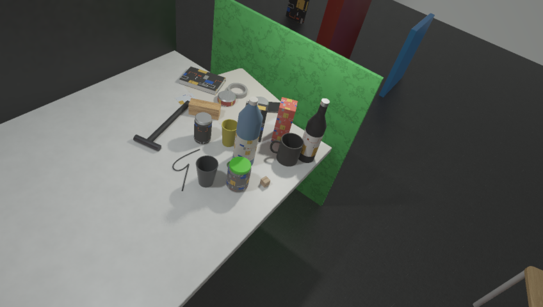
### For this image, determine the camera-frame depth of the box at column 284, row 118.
~1.43 m

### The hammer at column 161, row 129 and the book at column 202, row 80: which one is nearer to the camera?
the hammer

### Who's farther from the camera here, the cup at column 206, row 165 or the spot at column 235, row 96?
the spot at column 235, row 96

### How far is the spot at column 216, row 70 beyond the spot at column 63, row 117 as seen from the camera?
~0.83 m

